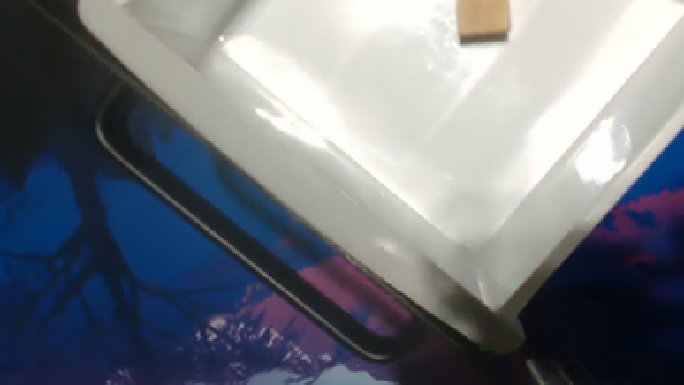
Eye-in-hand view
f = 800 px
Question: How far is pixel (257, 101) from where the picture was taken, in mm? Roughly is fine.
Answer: 321

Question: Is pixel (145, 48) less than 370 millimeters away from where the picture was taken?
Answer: yes

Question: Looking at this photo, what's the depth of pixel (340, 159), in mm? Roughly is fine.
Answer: 321

